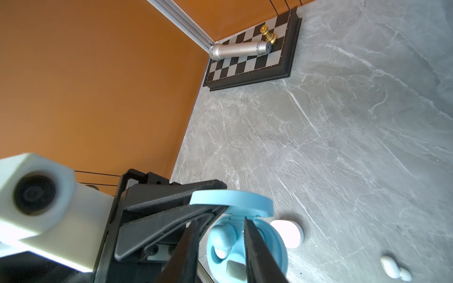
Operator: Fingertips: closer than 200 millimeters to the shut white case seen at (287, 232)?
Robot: no
